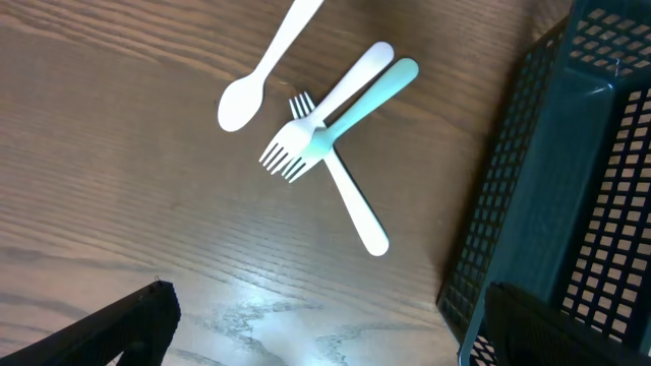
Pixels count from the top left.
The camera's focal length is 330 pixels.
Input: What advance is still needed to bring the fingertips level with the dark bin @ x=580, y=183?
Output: 20.9 centimetres
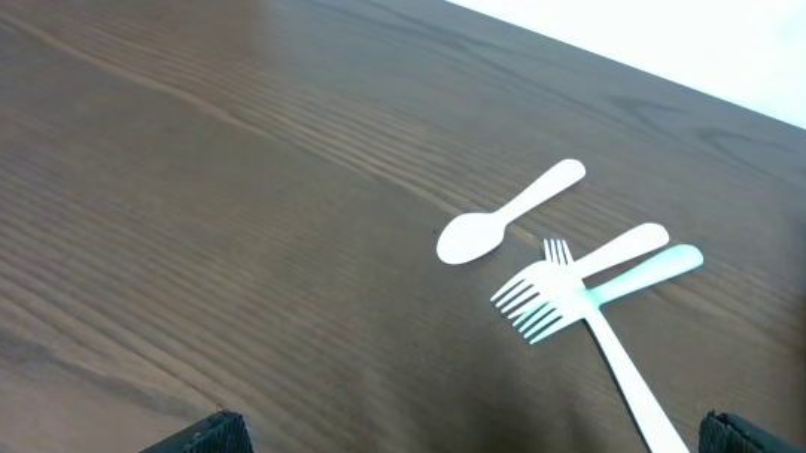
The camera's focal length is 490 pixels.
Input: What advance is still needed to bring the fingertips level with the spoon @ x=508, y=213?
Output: 24.7 centimetres
